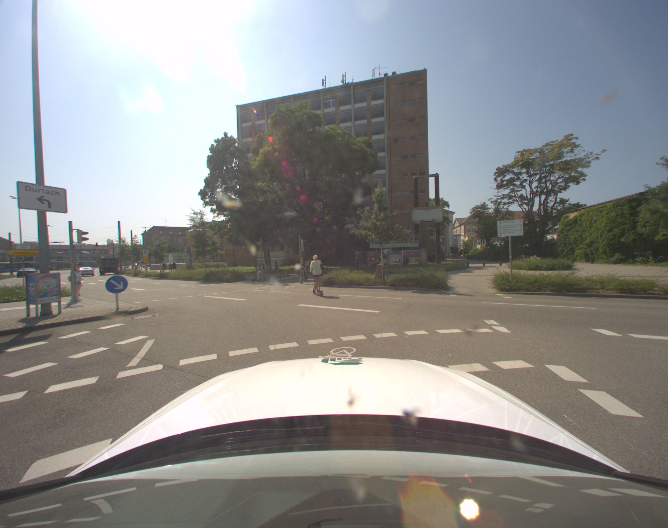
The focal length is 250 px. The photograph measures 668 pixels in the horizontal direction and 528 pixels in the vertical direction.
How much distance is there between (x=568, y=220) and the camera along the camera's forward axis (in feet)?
95.0

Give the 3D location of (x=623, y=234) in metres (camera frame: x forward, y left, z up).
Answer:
(22.25, -25.30, 2.46)

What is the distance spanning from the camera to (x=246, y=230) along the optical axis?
25091 mm

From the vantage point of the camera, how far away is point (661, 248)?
21151 mm

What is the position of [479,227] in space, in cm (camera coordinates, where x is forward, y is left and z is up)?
(4771, -2699, 654)

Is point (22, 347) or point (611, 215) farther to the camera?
point (611, 215)

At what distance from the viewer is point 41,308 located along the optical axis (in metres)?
9.67

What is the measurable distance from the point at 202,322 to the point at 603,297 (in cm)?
1431

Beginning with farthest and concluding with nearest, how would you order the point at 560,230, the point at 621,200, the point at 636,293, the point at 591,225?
1. the point at 560,230
2. the point at 591,225
3. the point at 621,200
4. the point at 636,293

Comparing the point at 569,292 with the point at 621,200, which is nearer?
the point at 569,292

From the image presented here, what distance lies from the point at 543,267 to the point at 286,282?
20045mm

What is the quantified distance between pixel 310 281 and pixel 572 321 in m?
15.6

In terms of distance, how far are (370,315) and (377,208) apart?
900cm

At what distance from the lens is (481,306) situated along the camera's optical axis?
8.26 metres

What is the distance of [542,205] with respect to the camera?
35.1 m

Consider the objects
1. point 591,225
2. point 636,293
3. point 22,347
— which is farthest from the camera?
point 591,225

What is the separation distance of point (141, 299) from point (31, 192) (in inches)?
225

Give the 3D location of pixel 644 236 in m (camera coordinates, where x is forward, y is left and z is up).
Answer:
(21.29, -26.10, 2.16)

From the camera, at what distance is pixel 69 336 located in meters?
5.60

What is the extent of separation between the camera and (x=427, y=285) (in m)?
13.1

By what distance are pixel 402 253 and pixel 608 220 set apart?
1923 cm

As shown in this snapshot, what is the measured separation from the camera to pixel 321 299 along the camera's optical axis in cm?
1059

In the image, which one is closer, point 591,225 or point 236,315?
point 236,315
